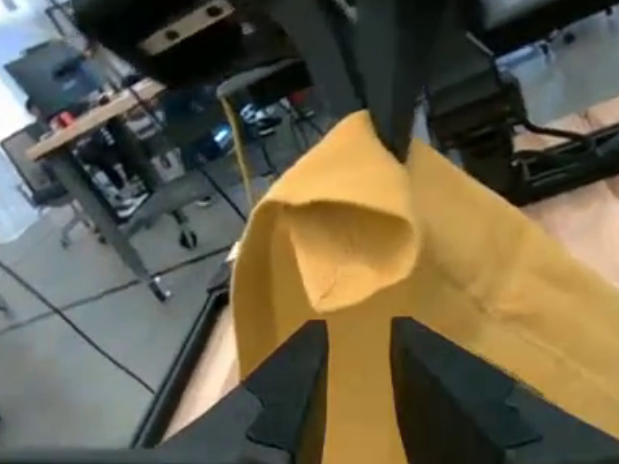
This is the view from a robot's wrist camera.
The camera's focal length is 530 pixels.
Q: How far above or below the gripper's pointing line is the cloth located at (380, 240) in the wrist camera image?
A: Up by 1.7 centimeters
Q: Which side of the fingers is the cloth located at (380, 240) on, and how far over?
A: Right by 0.5 centimeters
Q: what's the forward distance to the cloth located at (380, 240) from the fingertips along the tool axis
A: 1.6 centimeters
